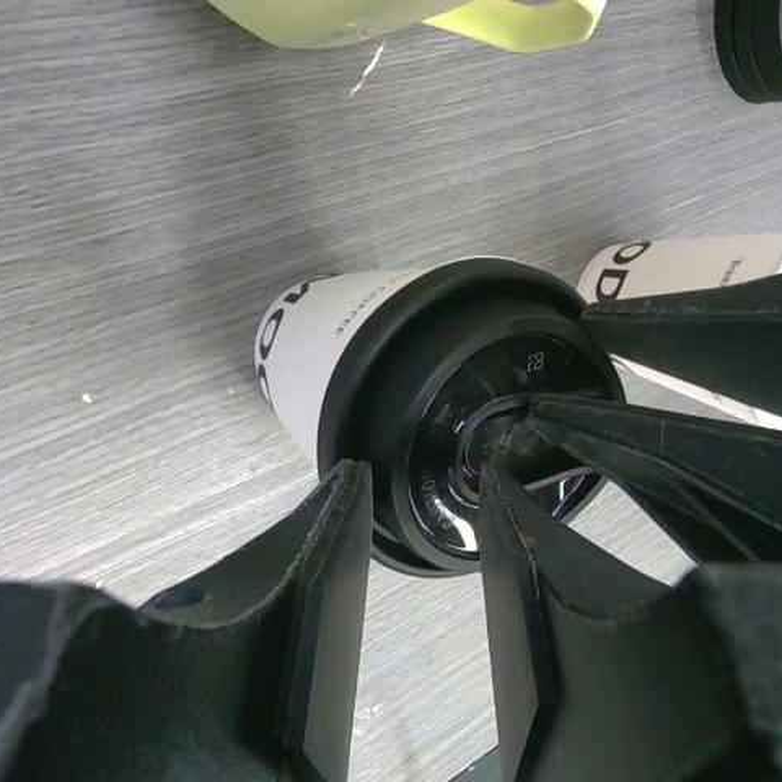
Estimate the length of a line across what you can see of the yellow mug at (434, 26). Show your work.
Real size ≈ 10.3 cm
Edge pixels: (243, 26), (593, 26)
Size in pixels = 593 − 243 = 350 px
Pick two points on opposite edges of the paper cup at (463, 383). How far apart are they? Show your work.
Real size ≈ 7.2 cm
Edge pixels: (317, 466), (575, 321)
Size in pixels = √((575 − 317)² + (466 − 321)²) = 296 px
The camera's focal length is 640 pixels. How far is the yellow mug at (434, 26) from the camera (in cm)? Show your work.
Distance = focal length × real size / size in pixels = 640 × 10.3 / 350 = 18.8 cm
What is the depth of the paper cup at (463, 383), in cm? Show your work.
Distance = focal length × real size / size in pixels = 640 × 7.2 / 296 = 15.6 cm
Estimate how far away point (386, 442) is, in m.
0.14
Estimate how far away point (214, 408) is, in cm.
24.6
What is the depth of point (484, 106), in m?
0.28
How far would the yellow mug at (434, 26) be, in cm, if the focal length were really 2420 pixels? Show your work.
Distance = focal length × real size / size in pixels = 2420 × 10.3 / 350 = 71.2 cm
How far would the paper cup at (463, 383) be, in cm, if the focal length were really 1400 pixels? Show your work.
Distance = focal length × real size / size in pixels = 1400 × 7.2 / 296 = 34.1 cm
